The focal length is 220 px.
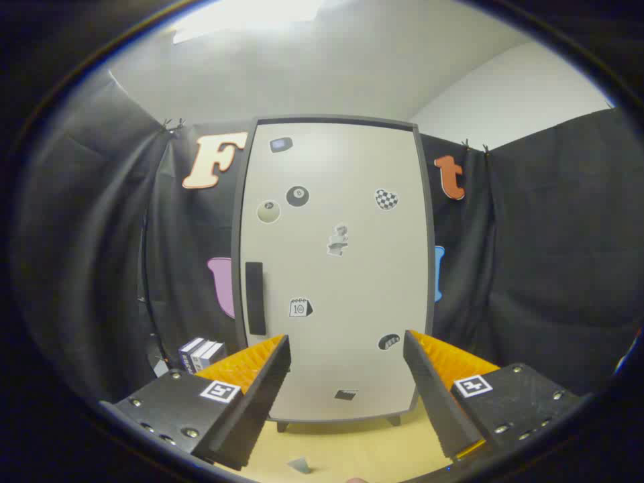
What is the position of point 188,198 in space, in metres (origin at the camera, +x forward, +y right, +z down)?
(0.884, -0.636, -0.233)

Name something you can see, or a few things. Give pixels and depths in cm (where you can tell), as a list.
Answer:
- light wooden table (356, 453)
- small grey scrap (300, 464)
- dark vertical handle (255, 298): 34.6 cm
- white wall (504, 100)
- tall cabinet (336, 268): 37.9 cm
- cabinet door (356, 181): 40.2 cm

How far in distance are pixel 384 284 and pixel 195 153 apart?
1.107m

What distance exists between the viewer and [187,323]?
2.700 ft

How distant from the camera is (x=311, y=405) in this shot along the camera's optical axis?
0.346 meters

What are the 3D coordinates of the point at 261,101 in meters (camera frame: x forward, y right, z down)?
(1.786, -0.679, -1.666)

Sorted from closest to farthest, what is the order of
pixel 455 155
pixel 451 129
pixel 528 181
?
pixel 528 181 → pixel 455 155 → pixel 451 129

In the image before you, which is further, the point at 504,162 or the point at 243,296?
the point at 504,162

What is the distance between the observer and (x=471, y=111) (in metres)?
1.178

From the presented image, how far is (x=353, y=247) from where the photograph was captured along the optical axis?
15.14 inches

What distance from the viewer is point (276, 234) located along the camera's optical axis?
0.382 metres

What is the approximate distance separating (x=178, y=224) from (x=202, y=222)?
0.140 m

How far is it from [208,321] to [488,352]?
1320mm

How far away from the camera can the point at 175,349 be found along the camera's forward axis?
0.786 metres

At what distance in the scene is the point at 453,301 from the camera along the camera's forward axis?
3.056ft

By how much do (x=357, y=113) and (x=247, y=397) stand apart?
2.769 m

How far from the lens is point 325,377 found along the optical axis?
0.353 m

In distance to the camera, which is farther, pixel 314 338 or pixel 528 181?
pixel 528 181
